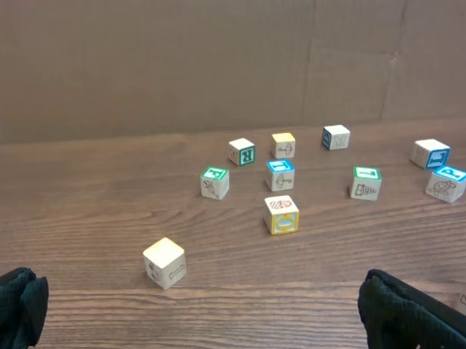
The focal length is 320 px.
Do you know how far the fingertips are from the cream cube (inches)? 7.9
